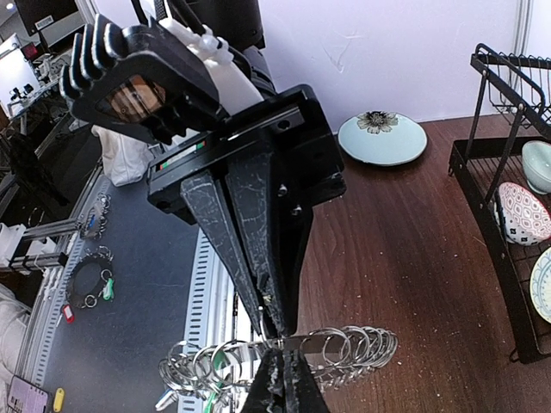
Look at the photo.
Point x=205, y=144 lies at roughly 5.5 inches from the camera.
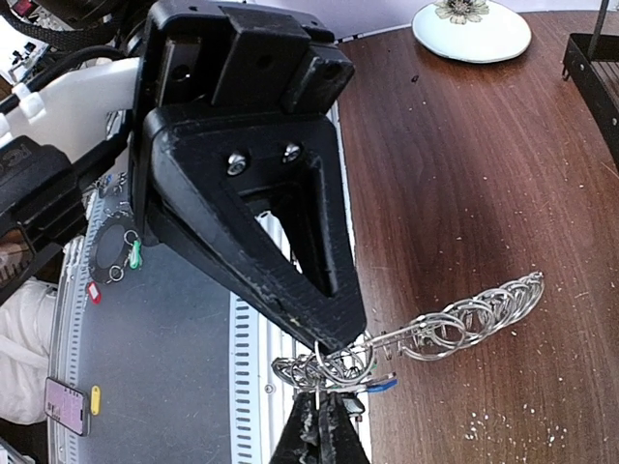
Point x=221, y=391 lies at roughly 13.5 inches from the camera.
